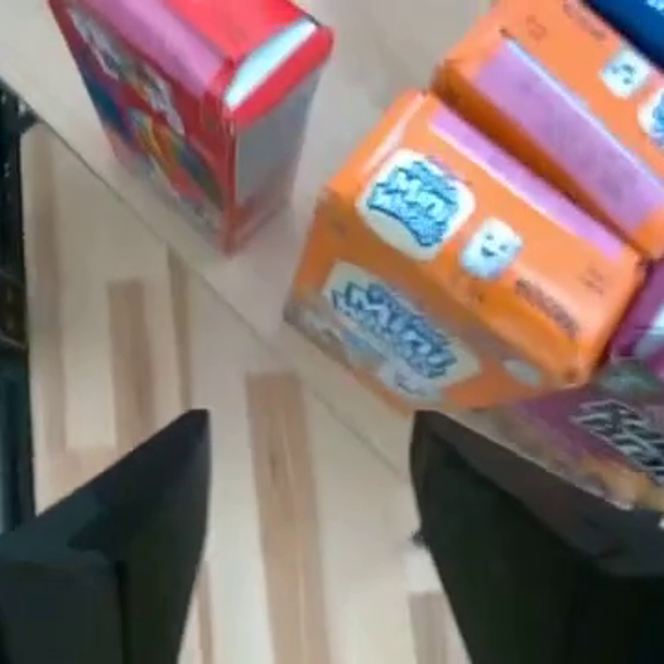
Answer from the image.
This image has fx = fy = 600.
Which side would I find the orange box at pixel <471, 259> on relative to my fingers, left or right?
Answer: Right.
If the hand keeps moving straight where it points, how far until the fingertips are level with the orange box at pixel <471, 259>? Round it.
Answer: Approx. 3 centimetres.
My camera shows the orange box at pixel <471, 259>; should I move up or down in this frame to point straight at it?
Answer: Up.
